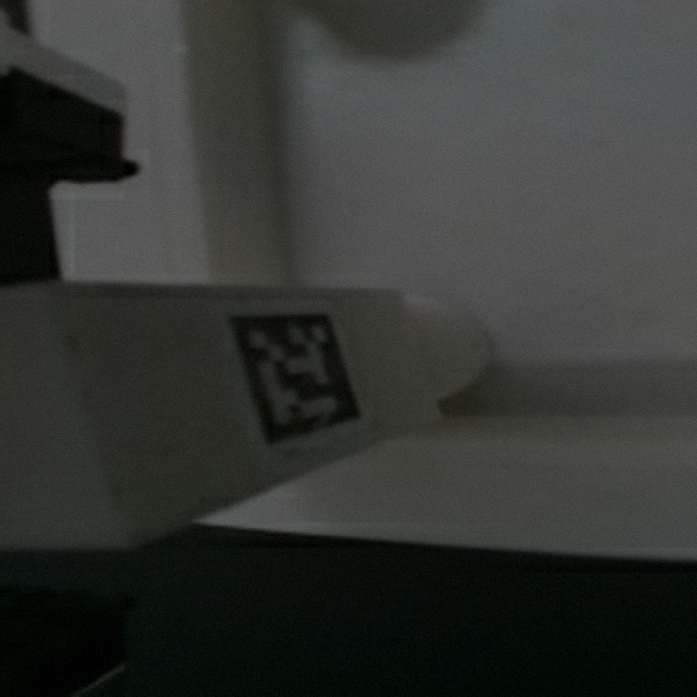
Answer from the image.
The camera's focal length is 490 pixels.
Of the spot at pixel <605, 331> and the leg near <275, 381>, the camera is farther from the spot at pixel <605, 331>.
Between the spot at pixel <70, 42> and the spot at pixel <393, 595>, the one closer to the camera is the spot at pixel <70, 42>.
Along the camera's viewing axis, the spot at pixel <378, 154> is 13.9 centimeters out.
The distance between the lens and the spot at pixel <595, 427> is 12.1 centimeters.
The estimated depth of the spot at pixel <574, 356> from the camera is 13.4 centimeters.
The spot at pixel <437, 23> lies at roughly 13.1 centimeters from the camera.
